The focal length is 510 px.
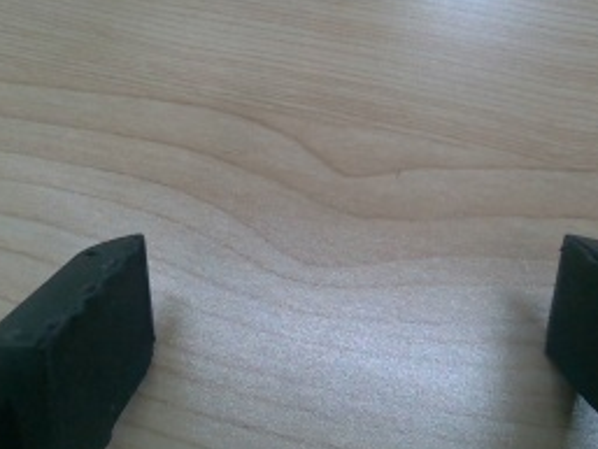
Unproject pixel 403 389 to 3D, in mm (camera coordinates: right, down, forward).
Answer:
(21, 32, 98)

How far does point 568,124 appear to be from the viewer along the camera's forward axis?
12.9 cm

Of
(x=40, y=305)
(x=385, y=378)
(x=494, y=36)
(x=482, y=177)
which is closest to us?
(x=40, y=305)

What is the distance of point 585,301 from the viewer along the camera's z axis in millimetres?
78

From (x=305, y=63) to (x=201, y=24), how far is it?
0.035 m

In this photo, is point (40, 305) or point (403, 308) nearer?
point (40, 305)

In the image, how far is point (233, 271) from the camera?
0.111m

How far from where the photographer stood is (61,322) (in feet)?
0.213

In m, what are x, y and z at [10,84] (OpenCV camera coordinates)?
(-0.079, -0.038, 0.139)

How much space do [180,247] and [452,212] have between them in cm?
6.3

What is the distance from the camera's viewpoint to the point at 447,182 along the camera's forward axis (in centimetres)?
12.1

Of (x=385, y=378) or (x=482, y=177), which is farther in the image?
(x=482, y=177)

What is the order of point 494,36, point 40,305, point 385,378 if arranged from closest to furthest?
point 40,305 → point 385,378 → point 494,36

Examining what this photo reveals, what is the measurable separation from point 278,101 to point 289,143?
0.047 feet

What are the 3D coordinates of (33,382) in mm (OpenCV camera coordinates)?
(-32, 19, 61)

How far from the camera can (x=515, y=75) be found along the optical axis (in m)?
0.138

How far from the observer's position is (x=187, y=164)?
0.125 metres

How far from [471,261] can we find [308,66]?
6.9 cm

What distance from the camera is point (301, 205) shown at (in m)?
0.119

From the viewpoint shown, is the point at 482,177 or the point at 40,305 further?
the point at 482,177

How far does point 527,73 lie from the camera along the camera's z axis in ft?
0.452

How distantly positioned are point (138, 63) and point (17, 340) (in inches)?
3.95

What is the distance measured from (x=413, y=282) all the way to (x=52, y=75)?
4.39 inches
